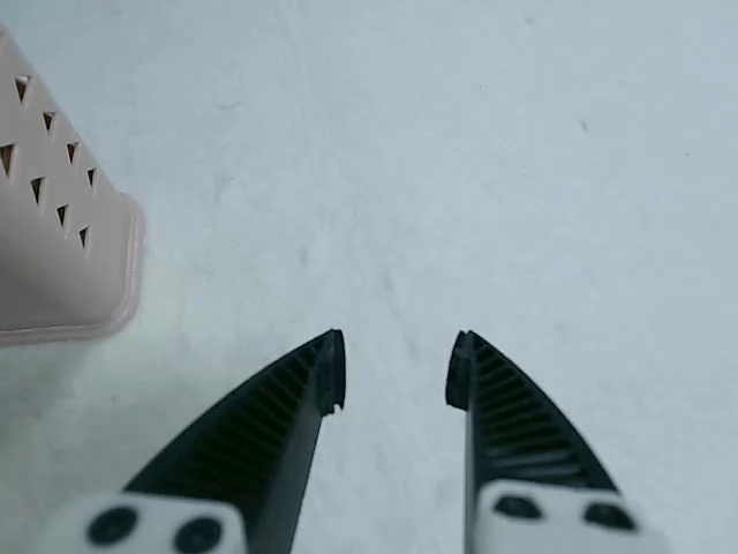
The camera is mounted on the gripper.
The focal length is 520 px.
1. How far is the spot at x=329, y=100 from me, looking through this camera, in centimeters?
approx. 28.2 centimeters
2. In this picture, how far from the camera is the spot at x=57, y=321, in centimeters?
approx. 21.6 centimeters
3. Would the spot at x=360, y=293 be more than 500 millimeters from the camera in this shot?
no
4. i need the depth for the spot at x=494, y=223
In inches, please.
approx. 10.0 inches
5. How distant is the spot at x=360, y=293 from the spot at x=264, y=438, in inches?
approx. 5.8 inches
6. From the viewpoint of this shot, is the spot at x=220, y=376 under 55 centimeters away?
yes
